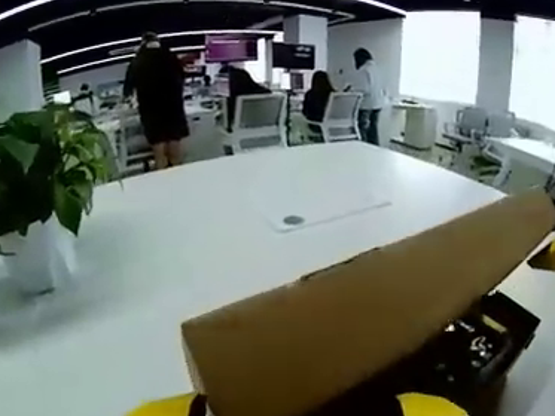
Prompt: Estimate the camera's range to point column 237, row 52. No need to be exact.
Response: 3241 mm

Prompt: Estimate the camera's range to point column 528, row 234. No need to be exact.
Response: 172 mm

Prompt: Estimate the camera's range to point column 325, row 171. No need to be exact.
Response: 933 mm

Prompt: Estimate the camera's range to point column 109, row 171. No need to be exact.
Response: 507 mm

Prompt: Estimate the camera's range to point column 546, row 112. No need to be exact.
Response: 3240 mm

